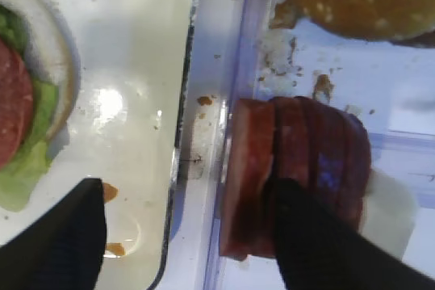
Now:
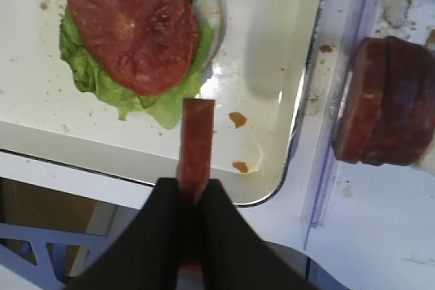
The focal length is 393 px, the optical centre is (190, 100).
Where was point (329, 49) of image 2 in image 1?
[209, 101]
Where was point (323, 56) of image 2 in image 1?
[202, 110]
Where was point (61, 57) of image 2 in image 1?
out of view
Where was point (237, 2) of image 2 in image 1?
[91, 48]
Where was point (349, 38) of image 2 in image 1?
[229, 88]
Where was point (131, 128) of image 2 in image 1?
out of view
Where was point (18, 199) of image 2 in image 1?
out of view
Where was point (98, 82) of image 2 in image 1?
out of view
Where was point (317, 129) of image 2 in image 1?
[204, 195]
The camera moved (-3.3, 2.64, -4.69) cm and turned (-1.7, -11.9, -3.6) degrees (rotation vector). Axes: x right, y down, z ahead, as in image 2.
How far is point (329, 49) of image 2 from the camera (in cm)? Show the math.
Same point in image 1: (209, 101)
Lens distortion: small
With the camera's turn undone = (209, 101) rotated by (1.7, 11.9, 3.6) degrees = (293, 93)
Parallax in y = 93 - 49 = 44 px
Pixels from centre = 93 - 100 = -7 px
Depth = (focal length · move down - pixels from centre · move ahead) / parallax = (393 · 2.64 - (-7) · (-4.69)) / 44 = (1037.52 - 32.83) / 44 = 1004.69 / 44 = 22.8 cm
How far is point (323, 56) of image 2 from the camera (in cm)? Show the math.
Same point in image 1: (202, 110)
Lens distortion: small
With the camera's turn undone = (202, 110) rotated by (1.7, 11.9, 3.6) degrees = (285, 102)
Parallax in y = 102 - 56 = 46 px
Pixels from centre = 102 - 100 = 2 px
Depth = (focal length · move down - pixels from centre · move ahead) / parallax = (393 · 2.64 - 2 · (-4.69)) / 46 = (1037.52 - (-9.38)) / 46 = 1046.9 / 46 = 22.8 cm
